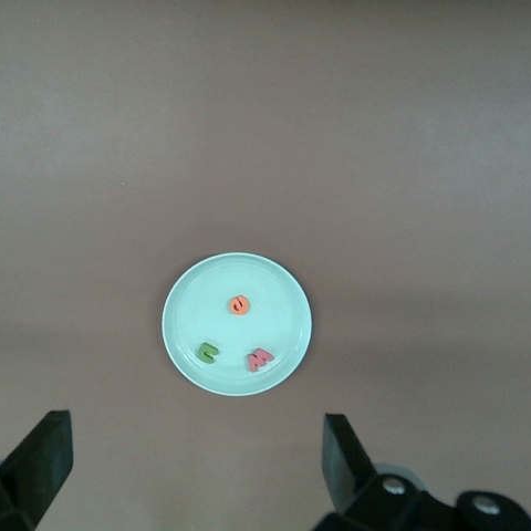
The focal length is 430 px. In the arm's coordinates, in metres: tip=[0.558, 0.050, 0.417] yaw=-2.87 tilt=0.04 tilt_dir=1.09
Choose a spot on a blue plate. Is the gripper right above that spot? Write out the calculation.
Blue plate: pixel (198, 318)
Spot straight below the gripper: (227, 266)
Offset right in the picture ≈ -0.041 m
Offset up in the picture ≈ -0.072 m
Picture right, in the arm's axes = (cos(yaw), sin(yaw)) = (cos(-2.87), sin(-2.87)) = (-0.963, -0.268)
Picture up, in the arm's axes = (-sin(yaw), cos(yaw)) = (0.268, -0.963)
Move = offset right × picture right + offset up × picture up = -0.041 × (-0.963, -0.268) + (-0.072) × (0.268, -0.963) = (0.020, 0.080) m
Target = tip + move = (0.558, 0.050) + (0.020, 0.080) = (0.578, 0.130) m
Distance to move = √(0.020² + 0.080²) = 0.082 m
Lined up (within 0.02 m)? 0.082 ≥ 0.02, so no
